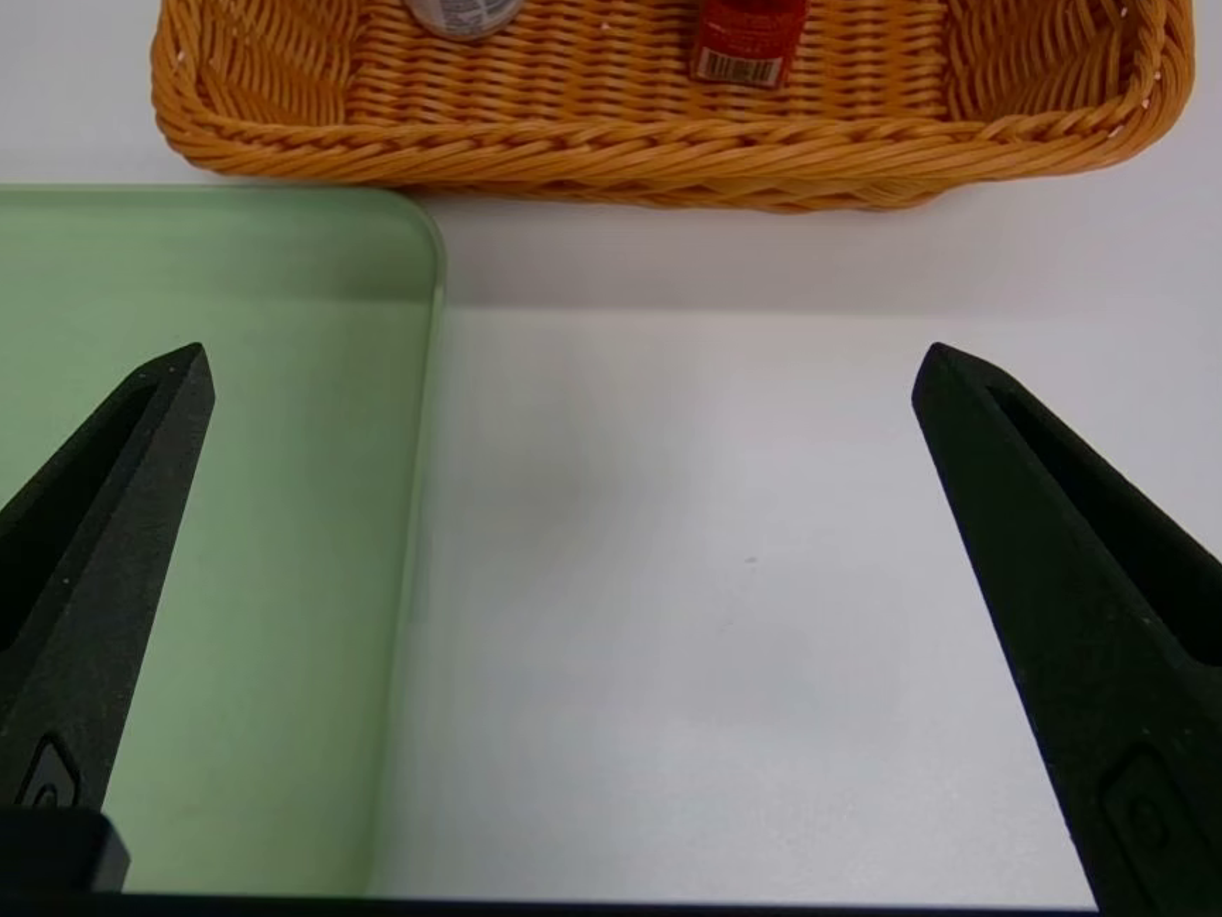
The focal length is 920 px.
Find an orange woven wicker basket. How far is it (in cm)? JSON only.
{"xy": [991, 67], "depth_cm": 30.3}
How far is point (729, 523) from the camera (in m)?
0.31
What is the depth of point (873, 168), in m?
0.24
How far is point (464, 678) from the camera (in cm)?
30.5
